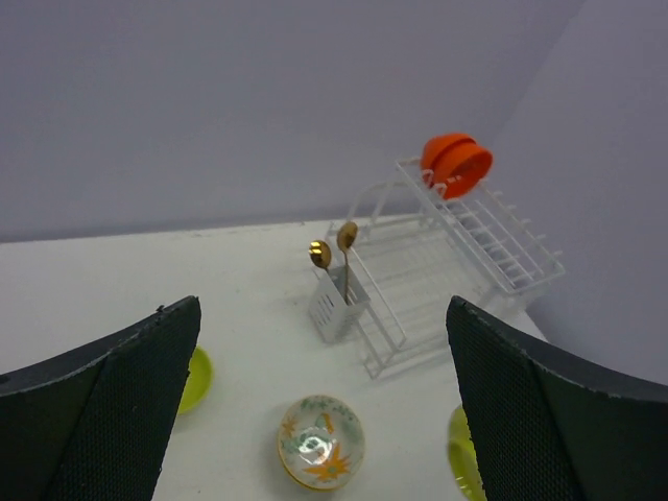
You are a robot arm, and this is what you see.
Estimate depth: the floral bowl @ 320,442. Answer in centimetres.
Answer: ~58.6 centimetres
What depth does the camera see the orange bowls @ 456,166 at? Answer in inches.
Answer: ~26.3 inches
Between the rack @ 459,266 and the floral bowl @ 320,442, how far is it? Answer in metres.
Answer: ~0.563 metres
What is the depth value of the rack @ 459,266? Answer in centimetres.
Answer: ~98.4 centimetres
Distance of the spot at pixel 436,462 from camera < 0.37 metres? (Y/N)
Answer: N
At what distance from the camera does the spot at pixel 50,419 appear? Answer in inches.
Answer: ~2.9 inches
